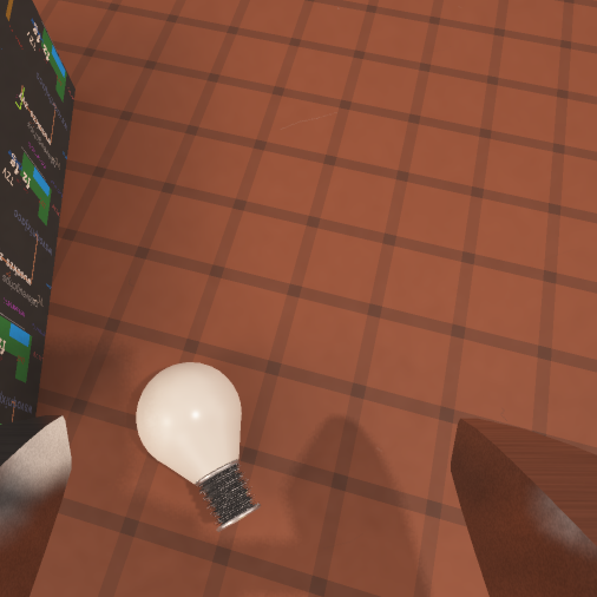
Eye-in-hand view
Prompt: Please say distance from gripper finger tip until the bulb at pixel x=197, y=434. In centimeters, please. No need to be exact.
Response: 3

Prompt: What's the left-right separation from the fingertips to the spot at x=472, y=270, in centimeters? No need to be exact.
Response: right 7

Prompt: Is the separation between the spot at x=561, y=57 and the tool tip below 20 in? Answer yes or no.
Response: Yes

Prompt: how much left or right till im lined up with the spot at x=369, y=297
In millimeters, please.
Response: right 37

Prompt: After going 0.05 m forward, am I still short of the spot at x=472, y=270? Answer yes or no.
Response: Yes

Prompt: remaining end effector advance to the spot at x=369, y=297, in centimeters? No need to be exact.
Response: 8

